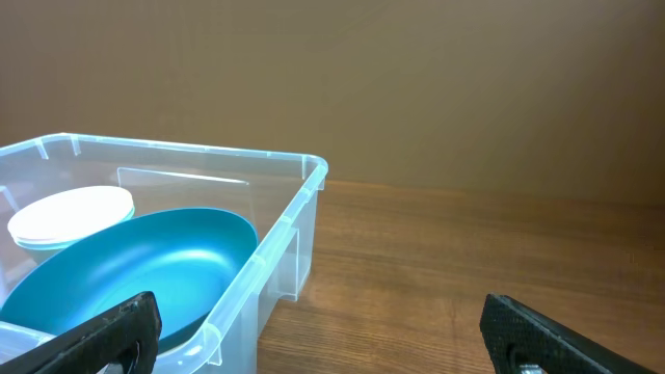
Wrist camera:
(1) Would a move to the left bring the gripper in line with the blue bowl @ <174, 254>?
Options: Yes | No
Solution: Yes
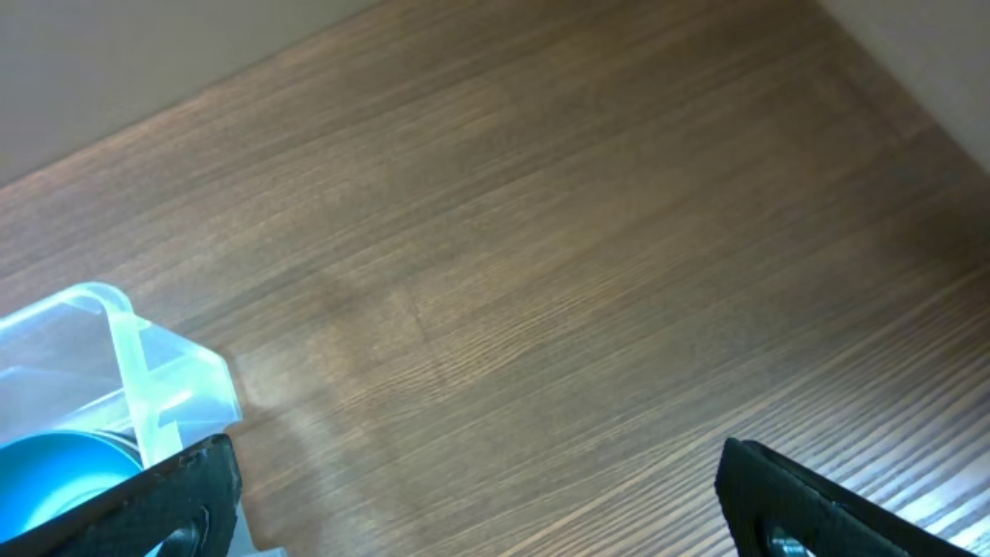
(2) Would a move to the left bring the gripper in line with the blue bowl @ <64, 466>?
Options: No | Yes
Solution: Yes
